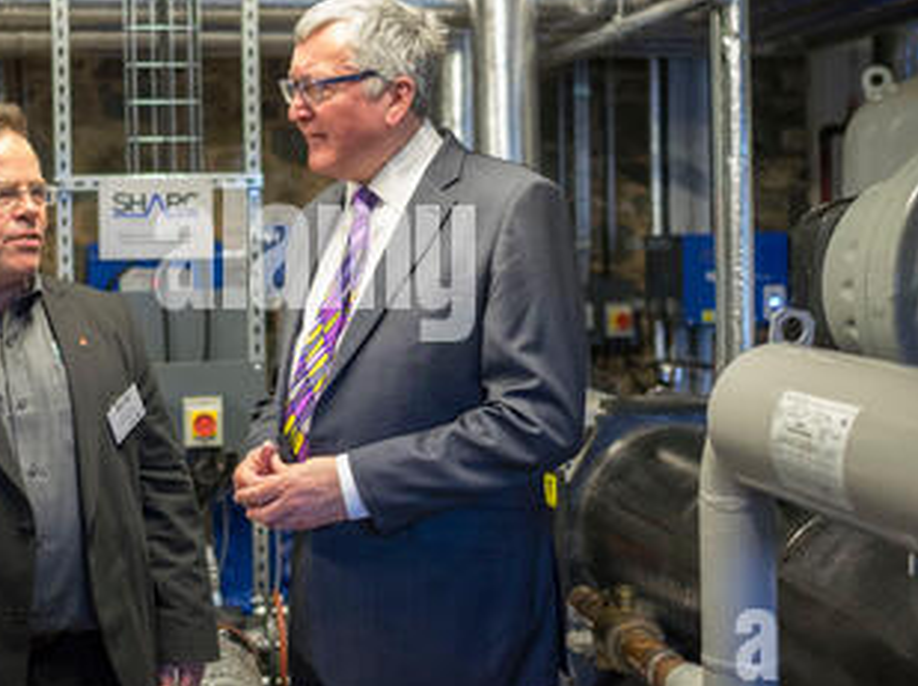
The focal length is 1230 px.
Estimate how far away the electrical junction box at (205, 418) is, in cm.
327.7
